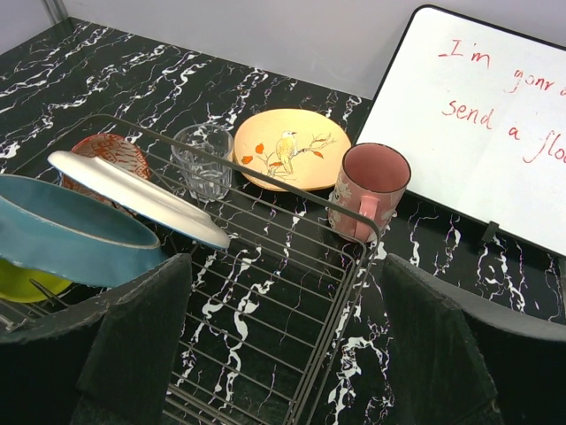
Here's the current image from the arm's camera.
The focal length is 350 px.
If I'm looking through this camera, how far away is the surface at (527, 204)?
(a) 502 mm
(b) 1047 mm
(a)

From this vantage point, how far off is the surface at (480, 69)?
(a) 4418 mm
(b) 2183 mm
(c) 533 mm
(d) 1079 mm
(c)

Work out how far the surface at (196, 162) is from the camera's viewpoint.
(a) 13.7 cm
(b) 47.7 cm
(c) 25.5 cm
(b)

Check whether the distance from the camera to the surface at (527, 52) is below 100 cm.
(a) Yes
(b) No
(a)

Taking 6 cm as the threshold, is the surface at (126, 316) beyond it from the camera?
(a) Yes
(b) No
(a)

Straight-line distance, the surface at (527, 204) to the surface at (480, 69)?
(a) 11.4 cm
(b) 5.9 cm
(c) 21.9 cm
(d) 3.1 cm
(c)

